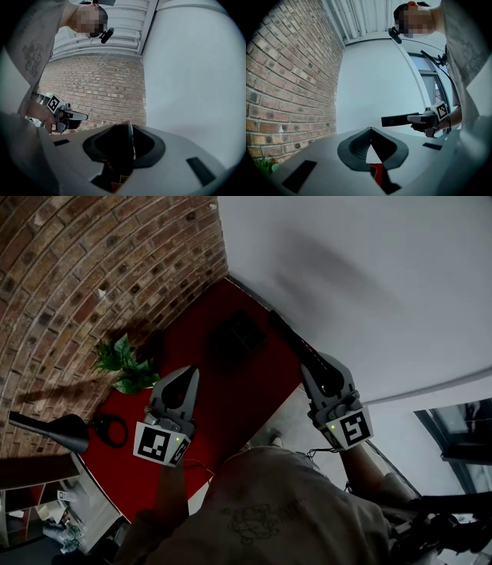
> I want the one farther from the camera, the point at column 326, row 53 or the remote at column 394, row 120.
The point at column 326, row 53.
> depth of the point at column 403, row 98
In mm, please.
~597 millimeters.
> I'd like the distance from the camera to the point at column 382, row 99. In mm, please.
~621 millimeters.
